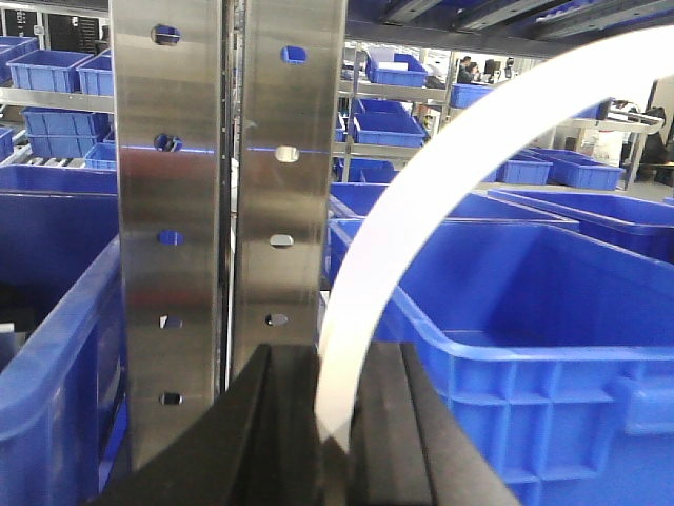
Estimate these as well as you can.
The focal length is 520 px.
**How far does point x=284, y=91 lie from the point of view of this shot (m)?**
0.246 metres

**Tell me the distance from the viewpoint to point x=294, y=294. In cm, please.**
28.1 centimetres

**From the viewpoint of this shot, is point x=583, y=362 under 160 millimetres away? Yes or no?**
no

